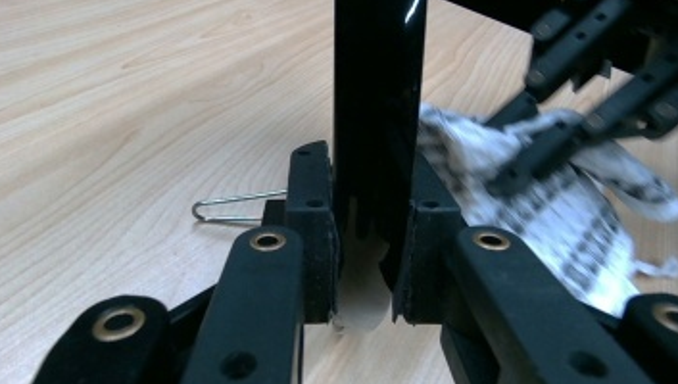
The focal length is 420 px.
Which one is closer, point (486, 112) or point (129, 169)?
point (129, 169)

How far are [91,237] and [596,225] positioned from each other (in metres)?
0.23

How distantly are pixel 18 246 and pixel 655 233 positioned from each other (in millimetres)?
365

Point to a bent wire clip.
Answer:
(231, 208)

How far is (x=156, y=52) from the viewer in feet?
1.03

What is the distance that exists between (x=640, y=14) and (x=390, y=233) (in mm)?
158

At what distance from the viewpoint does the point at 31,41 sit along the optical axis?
0.29 meters

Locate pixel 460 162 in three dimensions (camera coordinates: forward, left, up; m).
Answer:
(0.171, -0.049, 0.012)

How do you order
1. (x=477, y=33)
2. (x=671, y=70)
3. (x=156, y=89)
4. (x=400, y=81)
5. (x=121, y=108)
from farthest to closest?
(x=477, y=33)
(x=156, y=89)
(x=121, y=108)
(x=671, y=70)
(x=400, y=81)

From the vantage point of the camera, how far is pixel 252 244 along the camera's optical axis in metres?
0.07

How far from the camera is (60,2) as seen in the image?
33.8 centimetres

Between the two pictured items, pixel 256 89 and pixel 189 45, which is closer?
pixel 256 89

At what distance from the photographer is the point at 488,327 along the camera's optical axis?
0.06m

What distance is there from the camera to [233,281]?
2.56 inches

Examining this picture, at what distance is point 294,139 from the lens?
27.4 centimetres

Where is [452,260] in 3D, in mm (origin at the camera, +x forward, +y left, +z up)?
(80, -21, -13)

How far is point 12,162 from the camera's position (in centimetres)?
21.5

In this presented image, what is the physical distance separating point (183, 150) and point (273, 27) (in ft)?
0.61
